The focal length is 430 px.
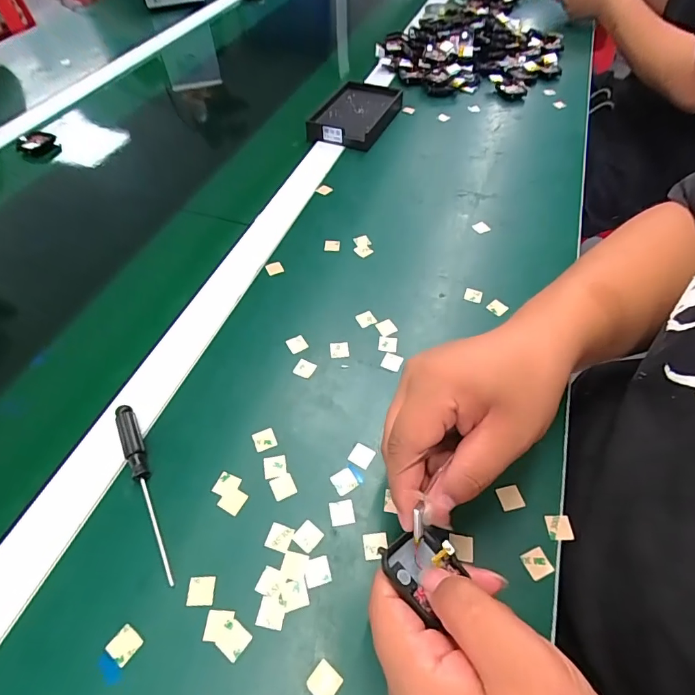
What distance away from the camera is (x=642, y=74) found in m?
0.85

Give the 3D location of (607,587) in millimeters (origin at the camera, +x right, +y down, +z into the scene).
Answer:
(153, 142, 253)

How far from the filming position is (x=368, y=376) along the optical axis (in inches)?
14.05

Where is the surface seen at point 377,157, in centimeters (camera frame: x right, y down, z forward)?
(3.8, -24.1, 54.8)

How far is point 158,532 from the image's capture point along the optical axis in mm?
281

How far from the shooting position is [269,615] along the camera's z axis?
0.832 ft

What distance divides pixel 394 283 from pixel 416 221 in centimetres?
10.1

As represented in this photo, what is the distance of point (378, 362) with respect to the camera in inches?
14.35

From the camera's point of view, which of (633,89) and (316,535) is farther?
(633,89)

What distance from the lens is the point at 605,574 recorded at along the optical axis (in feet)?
0.84

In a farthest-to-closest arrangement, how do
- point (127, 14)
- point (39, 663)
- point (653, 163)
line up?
point (127, 14) > point (653, 163) > point (39, 663)

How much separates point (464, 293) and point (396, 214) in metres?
0.14

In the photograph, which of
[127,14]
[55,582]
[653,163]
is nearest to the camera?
[55,582]

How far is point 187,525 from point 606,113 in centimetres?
113.2

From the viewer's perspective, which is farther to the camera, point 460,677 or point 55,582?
point 55,582

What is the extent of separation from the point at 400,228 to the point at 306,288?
0.443 feet

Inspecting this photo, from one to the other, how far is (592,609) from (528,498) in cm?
6.9

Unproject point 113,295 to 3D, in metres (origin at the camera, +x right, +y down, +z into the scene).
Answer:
(-0.282, -0.062, 0.517)

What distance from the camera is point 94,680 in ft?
0.78

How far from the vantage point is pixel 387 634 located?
198mm

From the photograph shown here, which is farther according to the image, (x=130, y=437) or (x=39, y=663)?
(x=130, y=437)

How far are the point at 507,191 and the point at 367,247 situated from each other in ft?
0.65

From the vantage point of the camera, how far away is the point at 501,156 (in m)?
0.56
